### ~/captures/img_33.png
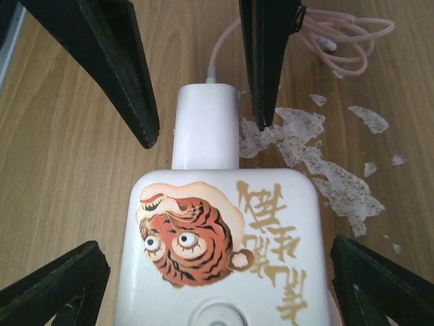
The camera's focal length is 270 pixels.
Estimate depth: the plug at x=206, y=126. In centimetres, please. approx. 10.2 centimetres
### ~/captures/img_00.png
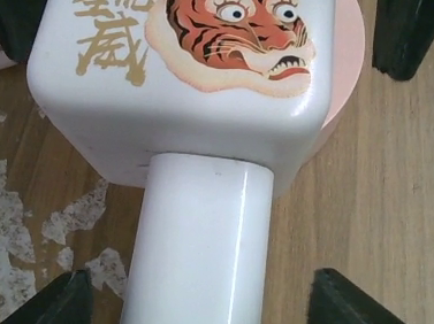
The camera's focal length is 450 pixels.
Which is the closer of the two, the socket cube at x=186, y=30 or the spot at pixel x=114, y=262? the socket cube at x=186, y=30
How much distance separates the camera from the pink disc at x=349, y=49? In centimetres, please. approx. 14.6 centimetres
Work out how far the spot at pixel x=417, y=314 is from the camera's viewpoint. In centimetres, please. approx. 14.7 centimetres
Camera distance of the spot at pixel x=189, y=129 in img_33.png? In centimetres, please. approx. 10.3 centimetres
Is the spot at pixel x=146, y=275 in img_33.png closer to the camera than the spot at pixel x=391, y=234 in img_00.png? yep
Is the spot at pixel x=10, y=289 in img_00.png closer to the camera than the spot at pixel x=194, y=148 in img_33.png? nope
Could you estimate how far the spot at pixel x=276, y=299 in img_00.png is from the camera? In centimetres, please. approx. 14.9 centimetres
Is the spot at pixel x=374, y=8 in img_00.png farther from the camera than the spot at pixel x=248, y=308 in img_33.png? yep
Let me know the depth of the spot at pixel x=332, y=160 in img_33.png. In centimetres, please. approx. 16.8 centimetres
